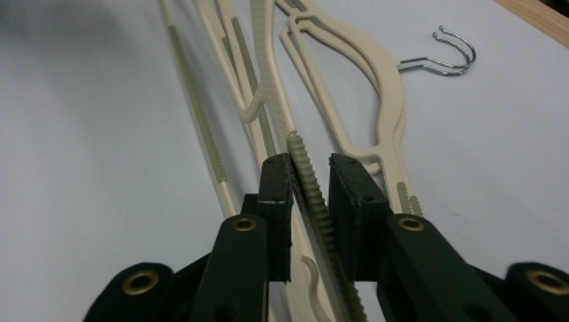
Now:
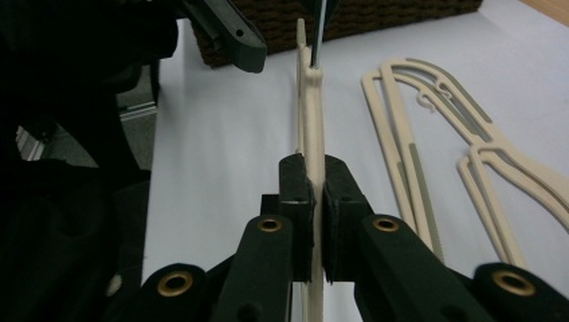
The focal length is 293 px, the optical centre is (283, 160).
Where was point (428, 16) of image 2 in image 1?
out of view
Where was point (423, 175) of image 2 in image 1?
[247, 46]
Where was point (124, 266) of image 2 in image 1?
out of view
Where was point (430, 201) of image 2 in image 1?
[254, 67]
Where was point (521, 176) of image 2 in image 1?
[330, 36]
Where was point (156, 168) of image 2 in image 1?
out of view
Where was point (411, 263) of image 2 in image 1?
on the gripper
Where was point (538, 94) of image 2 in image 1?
out of view
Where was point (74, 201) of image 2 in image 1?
out of view
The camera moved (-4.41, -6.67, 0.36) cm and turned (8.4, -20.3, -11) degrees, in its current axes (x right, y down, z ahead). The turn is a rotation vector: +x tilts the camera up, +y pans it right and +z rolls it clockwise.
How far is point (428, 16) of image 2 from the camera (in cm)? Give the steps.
Same point in image 1: out of view, so can't triangulate
Depth by eye ≈ 38.4 cm
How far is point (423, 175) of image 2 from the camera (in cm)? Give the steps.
Same point in image 1: (247, 46)
Lens distortion: small
With the camera's turn undone = (247, 46) rotated by (-8.4, 20.3, 11) degrees = (369, 96)
Disparity in y = 96 − 175 = -79 px
Pixels from centre = 96 − 160 = -64 px
Depth = (focal length × move down − pixels from centre × move ahead) / disparity = (293 × (-6.67) − (-64) × 0.36) / (-79) = (-1954.31 − (-23.04)) / (-79) = -1931.27 / (-79) = 24.4 cm
